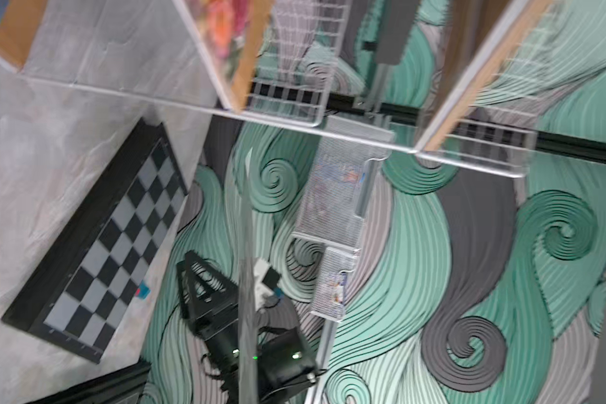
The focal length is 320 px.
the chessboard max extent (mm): 353
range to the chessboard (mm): 487
